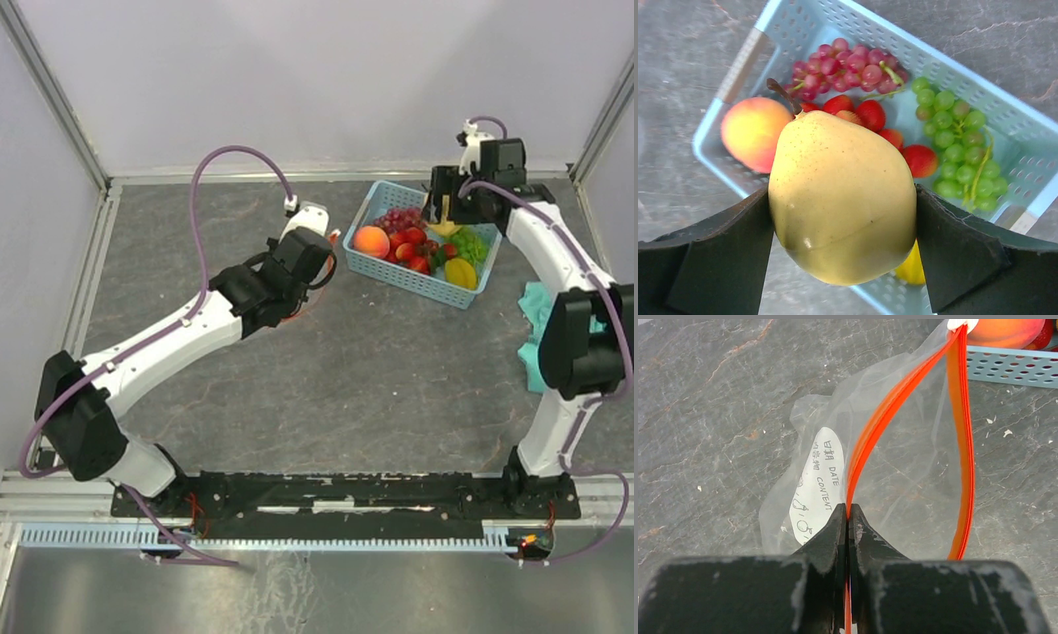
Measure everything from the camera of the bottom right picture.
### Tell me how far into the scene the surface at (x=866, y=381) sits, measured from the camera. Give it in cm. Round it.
35 cm.

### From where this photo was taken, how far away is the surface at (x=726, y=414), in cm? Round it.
41 cm.

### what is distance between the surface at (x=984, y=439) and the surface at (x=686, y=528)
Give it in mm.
461 mm.

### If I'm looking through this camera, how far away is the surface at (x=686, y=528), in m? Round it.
0.41 m.

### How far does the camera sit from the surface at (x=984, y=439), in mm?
314 mm.

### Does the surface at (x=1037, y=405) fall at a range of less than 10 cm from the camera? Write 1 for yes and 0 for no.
0

